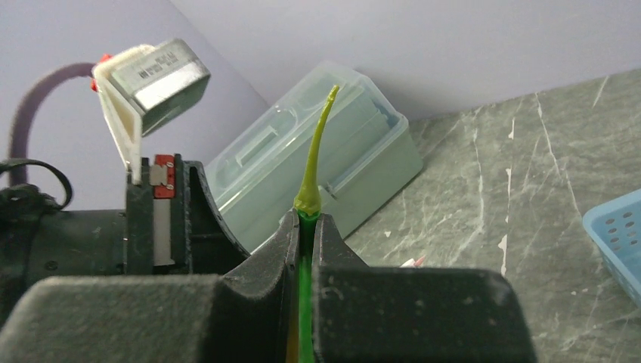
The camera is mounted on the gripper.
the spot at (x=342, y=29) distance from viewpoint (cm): 60
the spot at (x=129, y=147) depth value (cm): 14
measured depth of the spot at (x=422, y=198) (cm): 55
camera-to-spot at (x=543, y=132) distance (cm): 49
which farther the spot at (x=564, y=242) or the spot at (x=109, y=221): spot at (x=564, y=242)
